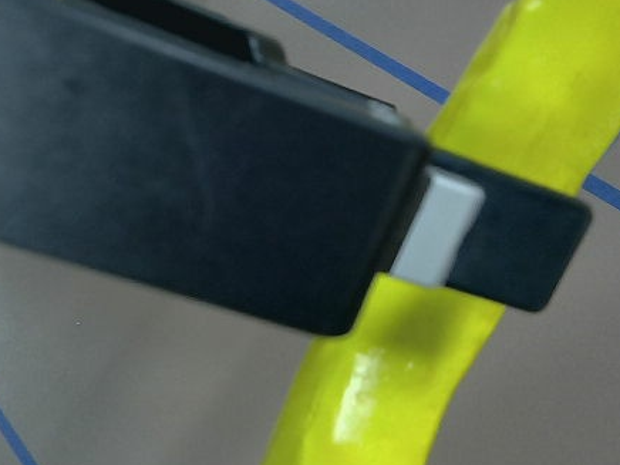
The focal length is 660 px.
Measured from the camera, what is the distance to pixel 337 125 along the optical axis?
0.079 m

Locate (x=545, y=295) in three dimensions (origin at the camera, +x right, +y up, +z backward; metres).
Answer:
(0.038, -0.010, -0.111)

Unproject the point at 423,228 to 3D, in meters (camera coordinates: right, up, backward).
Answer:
(0.016, 0.001, -0.094)

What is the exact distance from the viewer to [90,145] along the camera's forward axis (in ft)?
0.235

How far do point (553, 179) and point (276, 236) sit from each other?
3.62 inches

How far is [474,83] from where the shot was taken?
0.148m

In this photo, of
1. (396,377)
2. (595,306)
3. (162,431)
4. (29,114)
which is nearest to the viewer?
(29,114)

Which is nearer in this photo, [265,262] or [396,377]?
[265,262]

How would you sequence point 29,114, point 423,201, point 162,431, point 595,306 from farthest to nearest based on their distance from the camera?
1. point 162,431
2. point 595,306
3. point 423,201
4. point 29,114

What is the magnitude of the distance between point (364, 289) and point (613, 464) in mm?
337

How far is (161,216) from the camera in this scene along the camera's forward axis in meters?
0.076

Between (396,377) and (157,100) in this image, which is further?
(396,377)

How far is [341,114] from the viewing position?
0.079 metres

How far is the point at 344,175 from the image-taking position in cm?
8.1

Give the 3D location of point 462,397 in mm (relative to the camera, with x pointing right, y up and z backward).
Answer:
(89, -97, -399)

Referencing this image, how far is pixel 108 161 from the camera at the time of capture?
0.239 feet

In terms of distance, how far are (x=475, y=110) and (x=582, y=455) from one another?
0.289 metres

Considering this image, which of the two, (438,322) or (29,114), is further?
(438,322)

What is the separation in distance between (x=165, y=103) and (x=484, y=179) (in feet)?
0.168

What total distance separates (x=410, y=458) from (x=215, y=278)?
0.073 m

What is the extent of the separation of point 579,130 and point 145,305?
0.397 metres

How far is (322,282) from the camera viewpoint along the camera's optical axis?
0.274 ft

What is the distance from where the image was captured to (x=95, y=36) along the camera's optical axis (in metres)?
0.069
